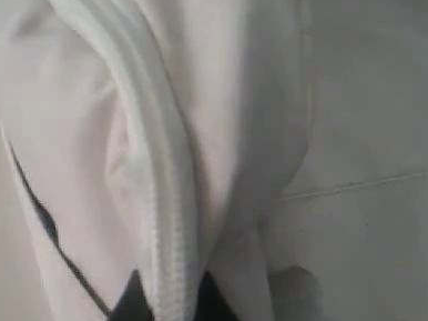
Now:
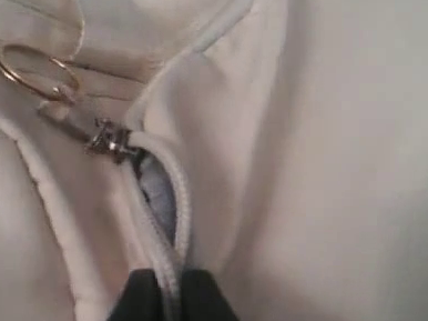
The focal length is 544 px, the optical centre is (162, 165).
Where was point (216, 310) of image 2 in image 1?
on the gripper
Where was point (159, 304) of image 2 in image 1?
on the gripper
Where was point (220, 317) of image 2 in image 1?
on the gripper
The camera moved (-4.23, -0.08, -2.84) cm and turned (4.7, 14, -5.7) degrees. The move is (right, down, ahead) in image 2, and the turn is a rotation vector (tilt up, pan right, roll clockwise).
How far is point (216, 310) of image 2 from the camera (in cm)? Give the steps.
In image 1: it moves with the camera, so can't triangulate
Estimated depth ≈ 9.6 cm
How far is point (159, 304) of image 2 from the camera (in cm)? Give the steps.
In image 1: it moves with the camera, so can't triangulate
Estimated depth ≈ 10.1 cm
